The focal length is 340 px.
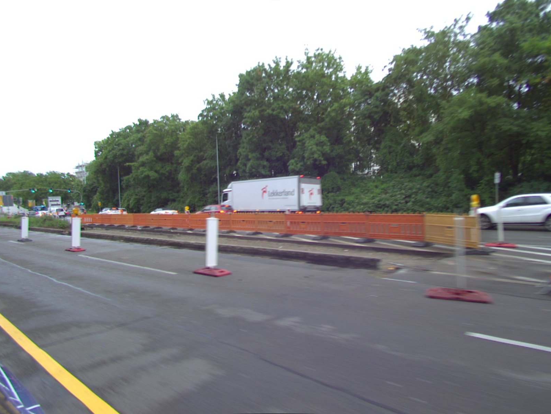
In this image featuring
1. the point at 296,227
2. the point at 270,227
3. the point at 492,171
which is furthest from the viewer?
the point at 492,171

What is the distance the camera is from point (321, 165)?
35.8m

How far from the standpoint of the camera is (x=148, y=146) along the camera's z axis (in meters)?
52.5

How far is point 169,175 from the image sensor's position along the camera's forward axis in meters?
55.5

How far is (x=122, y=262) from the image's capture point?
32.5 feet

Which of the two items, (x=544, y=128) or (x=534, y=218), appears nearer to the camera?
(x=534, y=218)

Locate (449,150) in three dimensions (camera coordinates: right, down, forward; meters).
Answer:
(11.43, -3.57, 22.45)

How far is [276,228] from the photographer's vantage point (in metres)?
16.7

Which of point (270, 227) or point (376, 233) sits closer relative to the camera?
point (376, 233)

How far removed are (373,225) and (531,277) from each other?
6431 mm

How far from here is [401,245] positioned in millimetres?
11833

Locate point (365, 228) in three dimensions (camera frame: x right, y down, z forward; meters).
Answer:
(3.50, 0.81, 13.27)

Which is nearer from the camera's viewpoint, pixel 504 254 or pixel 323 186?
pixel 504 254

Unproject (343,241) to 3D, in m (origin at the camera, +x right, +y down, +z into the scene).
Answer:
(2.67, 1.32, 13.44)

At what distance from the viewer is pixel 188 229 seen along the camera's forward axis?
22015 millimetres

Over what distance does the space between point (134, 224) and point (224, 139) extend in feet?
62.2

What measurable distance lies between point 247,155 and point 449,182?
62.5ft

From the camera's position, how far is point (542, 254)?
9011 millimetres

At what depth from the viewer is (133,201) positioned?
6050 centimetres

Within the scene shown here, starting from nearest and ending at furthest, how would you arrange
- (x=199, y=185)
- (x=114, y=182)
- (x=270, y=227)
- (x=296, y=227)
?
(x=296, y=227), (x=270, y=227), (x=199, y=185), (x=114, y=182)

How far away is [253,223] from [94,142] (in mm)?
65389

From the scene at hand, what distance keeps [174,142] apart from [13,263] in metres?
48.5

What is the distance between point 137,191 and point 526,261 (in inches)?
2449
